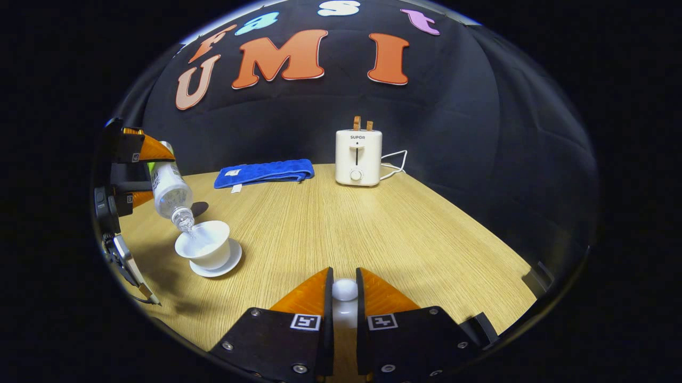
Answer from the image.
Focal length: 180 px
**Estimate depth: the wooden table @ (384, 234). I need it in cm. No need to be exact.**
26 cm

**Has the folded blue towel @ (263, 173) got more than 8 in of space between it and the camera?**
yep

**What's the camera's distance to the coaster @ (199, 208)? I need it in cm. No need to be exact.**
32 cm

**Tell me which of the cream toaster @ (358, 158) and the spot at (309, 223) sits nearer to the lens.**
the spot at (309, 223)

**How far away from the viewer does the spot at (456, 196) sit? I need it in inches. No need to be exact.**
24 in

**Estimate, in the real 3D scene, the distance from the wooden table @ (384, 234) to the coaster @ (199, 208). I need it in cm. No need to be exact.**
41 cm

